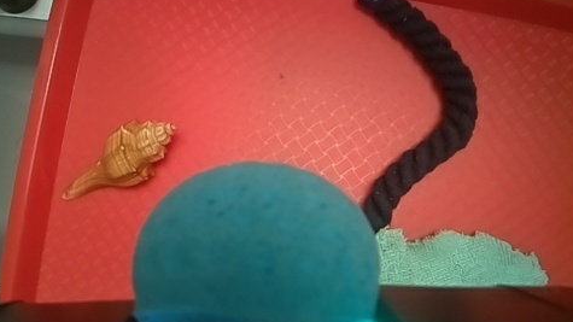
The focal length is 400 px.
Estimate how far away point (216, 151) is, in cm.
24.3
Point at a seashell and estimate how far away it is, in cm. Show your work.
Location: (134, 146)
Edge pixels: (104, 149), (143, 181)
Apparent size = sqrt((143 - 104)**2 + (181 - 149)**2) = 50 px
Physical size ~ 2.8 cm
Depth = focal length * physical size / apparent size = 400 * 2.8 / 50 = 22.4 cm
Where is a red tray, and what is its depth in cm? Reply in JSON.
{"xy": [231, 36], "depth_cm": 24.4}
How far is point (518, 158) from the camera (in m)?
0.228
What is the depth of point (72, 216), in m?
0.249
